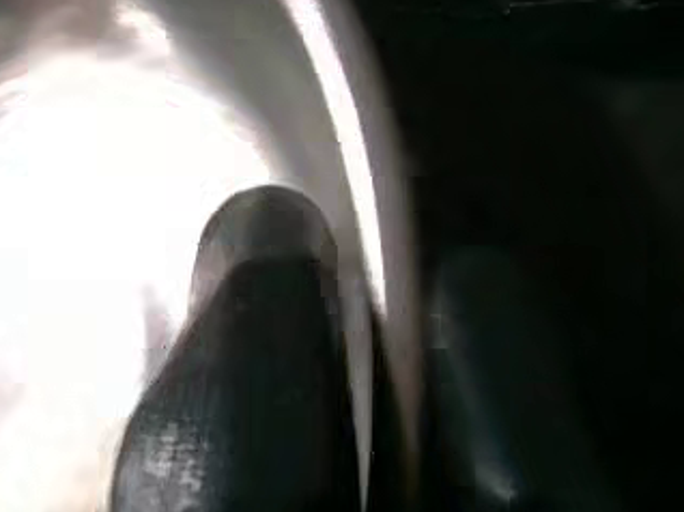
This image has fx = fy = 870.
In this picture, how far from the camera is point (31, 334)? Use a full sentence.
Relative to the camera, point (31, 334) sits at a depth of 0.145 m.
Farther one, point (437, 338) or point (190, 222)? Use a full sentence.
Comparing how far point (437, 338) and point (190, 222) are from the camera, the farther is point (190, 222).
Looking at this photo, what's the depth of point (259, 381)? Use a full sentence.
Point (259, 381) is at a depth of 0.063 m.
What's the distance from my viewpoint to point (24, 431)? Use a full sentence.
The image puts point (24, 431) at a depth of 0.137 m.
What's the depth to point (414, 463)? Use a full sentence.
The camera sees point (414, 463) at a depth of 0.072 m.
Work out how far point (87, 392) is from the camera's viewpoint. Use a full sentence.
Looking through the camera, point (87, 392) is about 0.134 m away.
